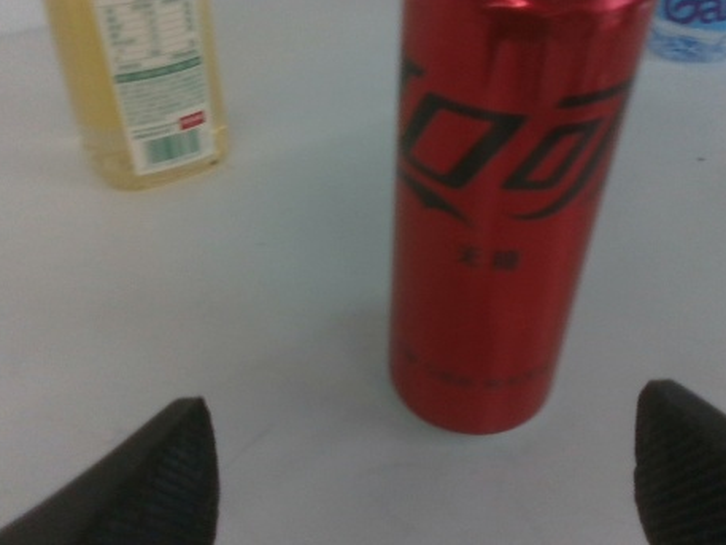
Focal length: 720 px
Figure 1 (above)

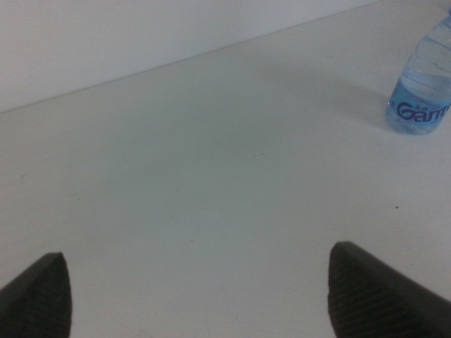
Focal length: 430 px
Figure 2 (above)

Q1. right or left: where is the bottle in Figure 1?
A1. Left.

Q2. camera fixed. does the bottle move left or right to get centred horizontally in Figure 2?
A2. Left.

